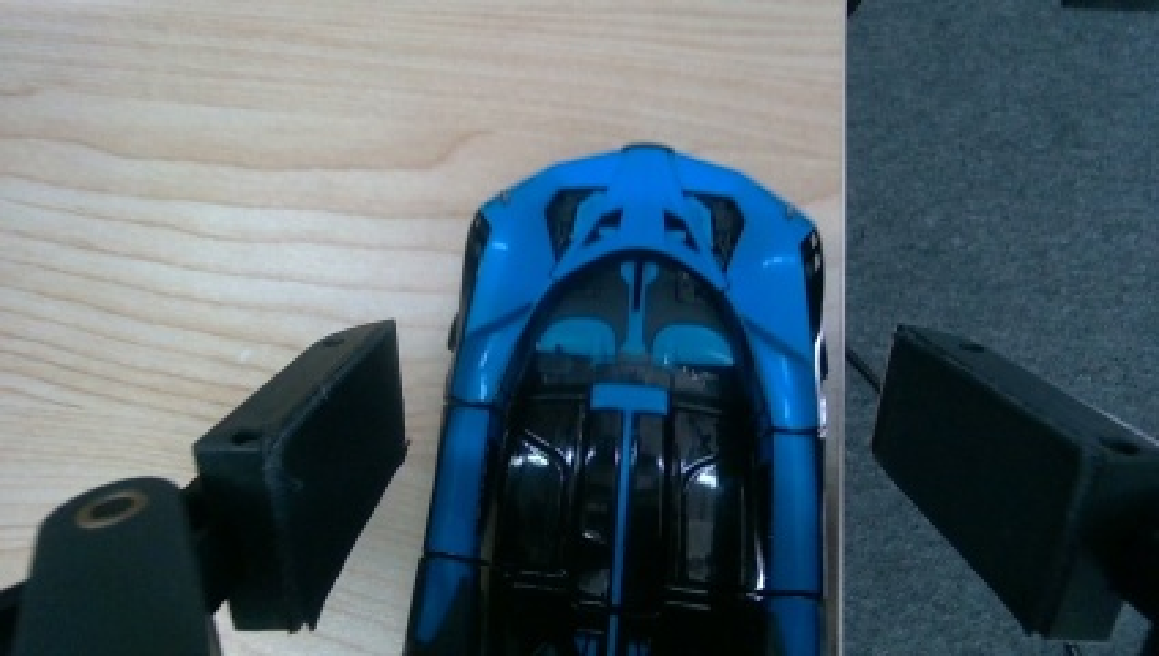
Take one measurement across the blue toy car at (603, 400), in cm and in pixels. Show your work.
Actual size ≈ 5.2 cm
Edge pixels: (446, 399), (820, 403)
Size in the image = √((820 − 446)² + (403 − 399)²) = 374 px
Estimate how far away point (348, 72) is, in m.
0.165
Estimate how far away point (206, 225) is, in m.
0.149
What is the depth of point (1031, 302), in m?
0.750
